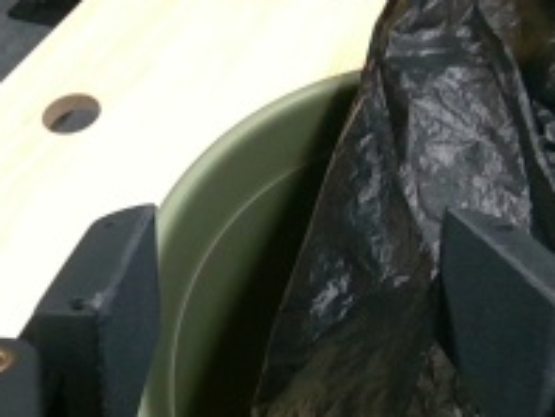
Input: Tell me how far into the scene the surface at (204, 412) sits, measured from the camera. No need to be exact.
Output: 22 cm
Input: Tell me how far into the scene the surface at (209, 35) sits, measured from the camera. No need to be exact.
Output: 57 cm
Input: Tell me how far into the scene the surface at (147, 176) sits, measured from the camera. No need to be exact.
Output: 47 cm
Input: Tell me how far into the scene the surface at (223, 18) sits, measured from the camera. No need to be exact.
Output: 59 cm
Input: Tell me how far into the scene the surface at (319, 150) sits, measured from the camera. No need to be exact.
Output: 24 cm
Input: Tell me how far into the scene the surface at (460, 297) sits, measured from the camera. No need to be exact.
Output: 9 cm
